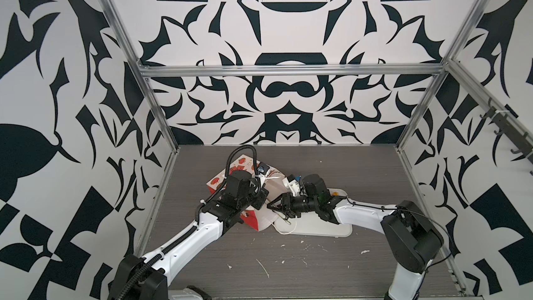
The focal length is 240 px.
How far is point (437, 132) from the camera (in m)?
1.00
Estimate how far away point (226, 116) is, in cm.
113.9
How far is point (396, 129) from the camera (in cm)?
119.3
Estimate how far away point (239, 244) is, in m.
0.90
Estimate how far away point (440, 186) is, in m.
0.98
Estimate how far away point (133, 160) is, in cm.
94.5
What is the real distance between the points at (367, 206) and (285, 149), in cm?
70.3
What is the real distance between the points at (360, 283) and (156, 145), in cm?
102.5
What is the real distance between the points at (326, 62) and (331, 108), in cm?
22.1
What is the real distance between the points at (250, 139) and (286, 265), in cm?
66.1
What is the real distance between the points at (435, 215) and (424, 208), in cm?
5.2
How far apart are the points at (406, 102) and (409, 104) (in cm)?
2.6
